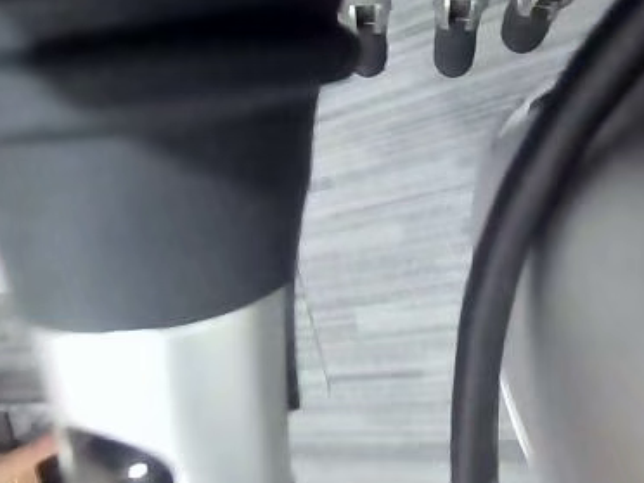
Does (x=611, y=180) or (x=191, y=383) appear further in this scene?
(x=191, y=383)

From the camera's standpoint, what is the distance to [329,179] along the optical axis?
2.079ft

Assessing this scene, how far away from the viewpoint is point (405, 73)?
0.552 meters

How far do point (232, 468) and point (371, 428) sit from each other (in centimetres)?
64.9

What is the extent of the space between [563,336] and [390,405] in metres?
0.647

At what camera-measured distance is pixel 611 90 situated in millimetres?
37

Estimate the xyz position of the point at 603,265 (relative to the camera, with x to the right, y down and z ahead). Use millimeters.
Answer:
(22, 2, 39)

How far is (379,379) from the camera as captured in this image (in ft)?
2.155

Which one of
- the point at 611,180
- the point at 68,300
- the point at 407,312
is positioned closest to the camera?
the point at 611,180

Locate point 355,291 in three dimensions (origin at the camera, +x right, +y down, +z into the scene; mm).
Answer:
(43, 60, 642)

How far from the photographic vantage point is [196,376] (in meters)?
0.068

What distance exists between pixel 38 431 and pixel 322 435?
0.590 m

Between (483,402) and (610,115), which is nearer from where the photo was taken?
(610,115)

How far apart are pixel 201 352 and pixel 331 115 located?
0.570 metres

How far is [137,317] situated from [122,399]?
0.011 m

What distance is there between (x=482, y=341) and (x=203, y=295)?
33 mm

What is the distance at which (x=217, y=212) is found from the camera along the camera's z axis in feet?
0.205

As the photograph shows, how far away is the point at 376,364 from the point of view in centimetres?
65.4

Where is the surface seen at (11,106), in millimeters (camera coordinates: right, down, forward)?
(-30, -13, 54)

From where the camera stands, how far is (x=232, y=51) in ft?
0.176

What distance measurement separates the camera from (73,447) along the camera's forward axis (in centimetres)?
7.3

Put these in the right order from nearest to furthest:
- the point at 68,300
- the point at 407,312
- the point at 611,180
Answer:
1. the point at 611,180
2. the point at 68,300
3. the point at 407,312

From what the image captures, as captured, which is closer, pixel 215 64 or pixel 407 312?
pixel 215 64
